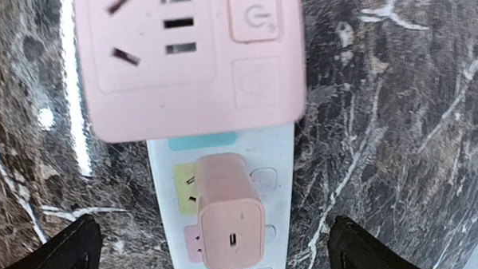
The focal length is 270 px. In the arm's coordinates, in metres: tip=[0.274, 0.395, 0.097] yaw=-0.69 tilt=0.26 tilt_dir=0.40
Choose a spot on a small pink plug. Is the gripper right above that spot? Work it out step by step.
Small pink plug: at (231, 207)
Spot straight below the gripper: (214, 224)
Gap right in the picture: about 0.006 m
Gap up in the picture: about 0.008 m
Picture right, in the arm's axes = (cos(yaw), sin(yaw)) = (cos(-0.69), sin(-0.69)) = (0.771, -0.637)
Picture up, in the arm's axes = (-sin(yaw), cos(yaw)) = (0.637, 0.771)
Move = gap right * picture right + gap up * picture up = 0.006 * (0.771, -0.637) + 0.008 * (0.637, 0.771) = (0.010, 0.002) m
New position = tip + move = (0.274, 0.395) + (0.010, 0.002) = (0.284, 0.397) m
Length of the move = sqrt(0.010^2 + 0.002^2) = 0.010 m
Lined up (within 0.02 m)? 0.010 < 0.02, so yes
